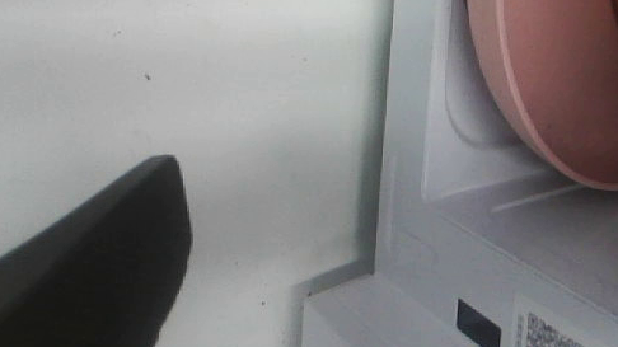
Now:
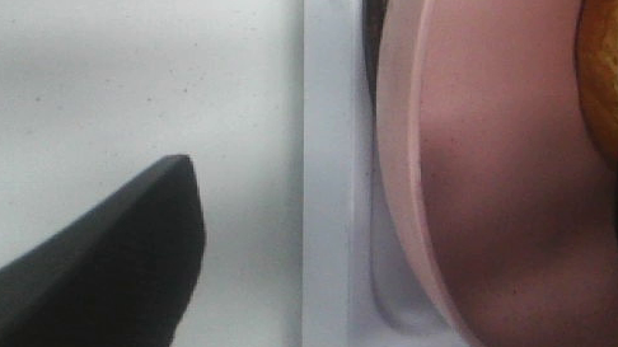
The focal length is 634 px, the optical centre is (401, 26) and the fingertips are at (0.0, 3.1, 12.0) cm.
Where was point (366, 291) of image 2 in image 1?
[444, 105]
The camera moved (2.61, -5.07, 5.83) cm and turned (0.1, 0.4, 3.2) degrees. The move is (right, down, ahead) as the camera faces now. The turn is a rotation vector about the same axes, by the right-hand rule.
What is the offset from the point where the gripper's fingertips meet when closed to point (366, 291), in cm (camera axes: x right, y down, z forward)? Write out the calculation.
Match in image 1: (444, 105)
Lens distortion: small
With the camera's turn undone = (444, 105) rotated by (-0.1, -0.4, -3.2) degrees = (444, 104)
Disparity in y = 104 - 291 = -187 px
Pixels from centre = 104 - 26 = 78 px
Depth = (focal length · move down - pixels from centre · move ahead) / disparity = (634 · (-5.07) - 78 · 5.83) / (-187) = (-3214.38 - 454.74) / (-187) = -3669.12 / (-187) = 19.6 cm
Right of the camera = (x - centre x) · depth / focal length = (366 - 401) · 19.6 / 634 = -1.1 cm
Down from the camera = (y - centre y) · depth / focal length = (291 - 26) · 19.6 / 634 = 8.2 cm
From the fingertips = (right, down, depth) - fingertips = (-1.1, 8.2, 19.6) - (0.0, 3.1, 12.0) = (-1.1, 5.1, 7.6) cm
Between the fingers? no
